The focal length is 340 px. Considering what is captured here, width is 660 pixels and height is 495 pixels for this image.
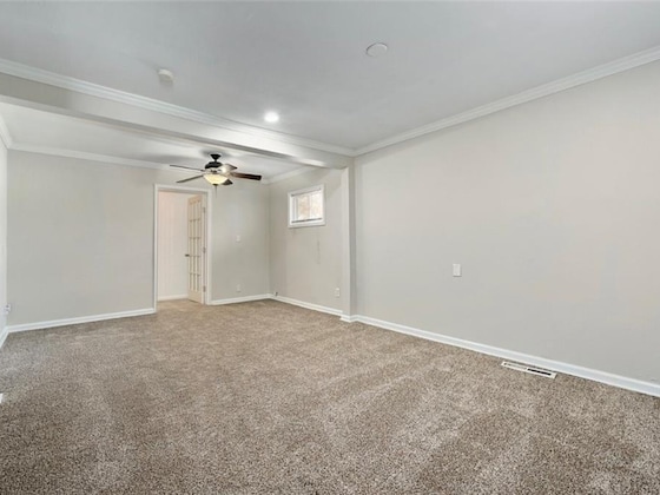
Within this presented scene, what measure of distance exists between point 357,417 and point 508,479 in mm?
877

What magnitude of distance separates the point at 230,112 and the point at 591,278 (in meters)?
3.64

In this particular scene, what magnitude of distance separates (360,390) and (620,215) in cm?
247

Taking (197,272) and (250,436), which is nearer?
(250,436)

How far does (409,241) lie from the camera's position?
4304mm

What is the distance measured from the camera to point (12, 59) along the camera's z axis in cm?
236

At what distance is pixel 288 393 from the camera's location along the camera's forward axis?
8.47 feet

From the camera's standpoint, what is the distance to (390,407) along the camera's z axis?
2.40 metres

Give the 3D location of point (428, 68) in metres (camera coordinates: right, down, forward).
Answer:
(0.78, -1.43, 2.74)

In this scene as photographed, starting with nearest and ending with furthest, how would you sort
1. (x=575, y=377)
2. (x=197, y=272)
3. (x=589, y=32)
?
(x=589, y=32)
(x=575, y=377)
(x=197, y=272)

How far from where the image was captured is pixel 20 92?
8.10 feet

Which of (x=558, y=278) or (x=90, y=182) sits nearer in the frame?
(x=558, y=278)

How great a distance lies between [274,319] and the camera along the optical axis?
5009 mm

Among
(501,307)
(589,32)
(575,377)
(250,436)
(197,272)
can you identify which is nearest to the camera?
(250,436)

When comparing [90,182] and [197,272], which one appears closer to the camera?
[90,182]

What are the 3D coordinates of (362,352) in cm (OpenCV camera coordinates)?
(33, 111, 356)

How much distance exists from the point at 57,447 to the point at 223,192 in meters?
5.06

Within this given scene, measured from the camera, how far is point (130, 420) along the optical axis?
7.05 ft

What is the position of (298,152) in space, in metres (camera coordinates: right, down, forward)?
(-0.42, -1.24, 4.37)

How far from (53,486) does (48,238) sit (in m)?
4.17

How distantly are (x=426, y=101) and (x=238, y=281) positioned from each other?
4741 mm

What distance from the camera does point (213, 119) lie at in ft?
11.5

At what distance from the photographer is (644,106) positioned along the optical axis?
106 inches
